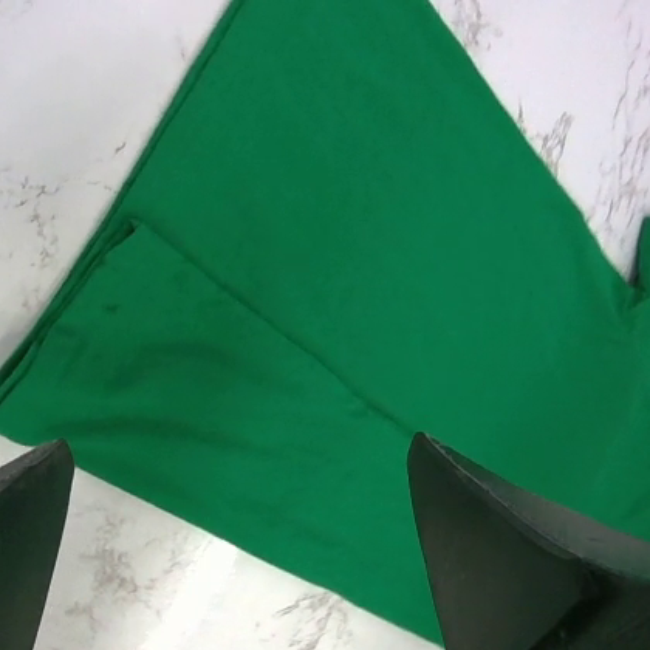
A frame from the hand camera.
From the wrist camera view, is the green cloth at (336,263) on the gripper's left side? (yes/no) No.
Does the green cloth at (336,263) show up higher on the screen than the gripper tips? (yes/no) Yes.
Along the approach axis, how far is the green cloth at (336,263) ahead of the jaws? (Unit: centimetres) 19.0cm.
